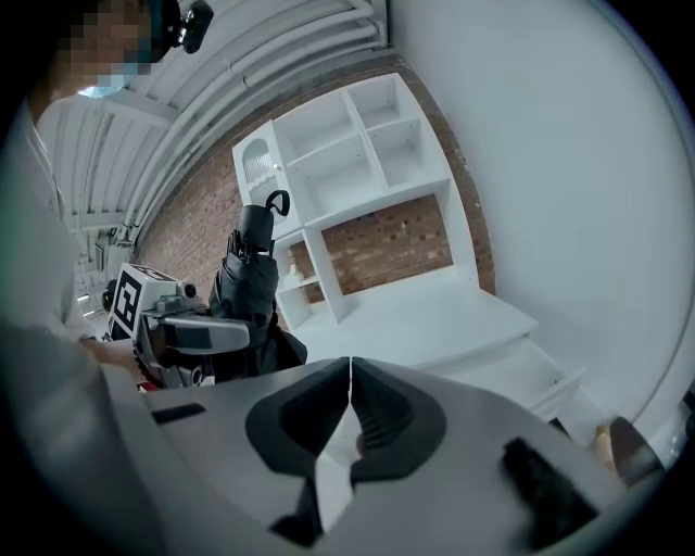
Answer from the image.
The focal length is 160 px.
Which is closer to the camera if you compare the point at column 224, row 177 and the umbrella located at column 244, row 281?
Closer: the umbrella located at column 244, row 281
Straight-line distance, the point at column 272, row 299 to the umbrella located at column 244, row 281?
Best guess: 3.7 centimeters.
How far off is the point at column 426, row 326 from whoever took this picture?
Its depth is about 53.9 centimeters.
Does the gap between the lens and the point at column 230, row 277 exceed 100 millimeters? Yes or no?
Yes
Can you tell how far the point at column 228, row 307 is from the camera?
13.7 centimeters, roughly.
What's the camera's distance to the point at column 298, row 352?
The camera is 18.0 centimeters from the point at column 298, row 352.
